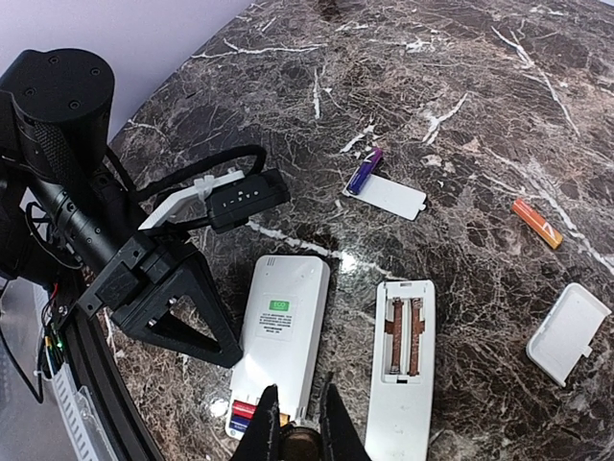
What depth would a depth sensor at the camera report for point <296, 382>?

19.2 centimetres

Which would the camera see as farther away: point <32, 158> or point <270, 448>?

point <32, 158>

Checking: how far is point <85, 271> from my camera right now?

37.0 centimetres

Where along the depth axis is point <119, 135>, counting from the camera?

49.8 centimetres

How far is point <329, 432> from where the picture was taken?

6.6 centimetres

